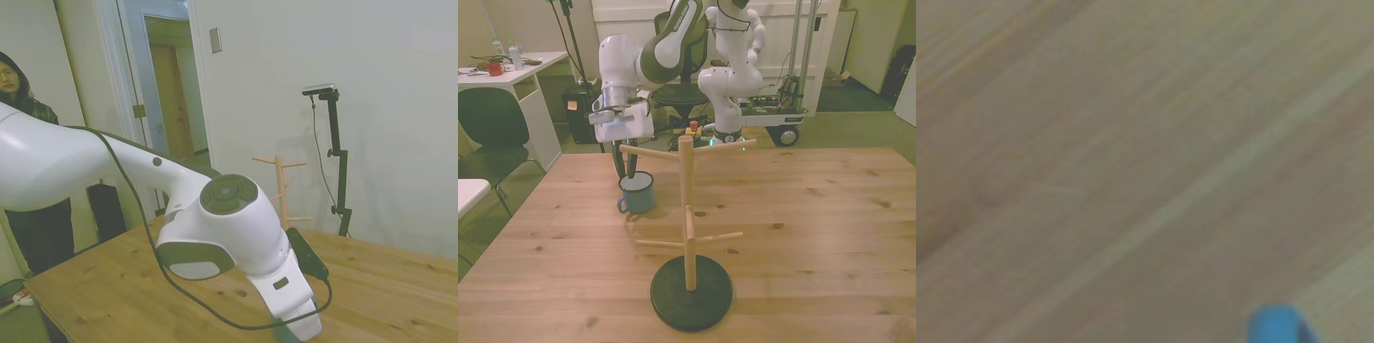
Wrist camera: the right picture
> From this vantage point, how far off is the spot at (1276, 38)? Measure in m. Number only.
0.31
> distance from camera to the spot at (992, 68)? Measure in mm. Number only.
343
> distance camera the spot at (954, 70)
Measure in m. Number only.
0.35
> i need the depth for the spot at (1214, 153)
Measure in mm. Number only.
294
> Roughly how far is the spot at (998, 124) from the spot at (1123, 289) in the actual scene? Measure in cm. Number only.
8
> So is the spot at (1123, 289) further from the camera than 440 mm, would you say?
Nope
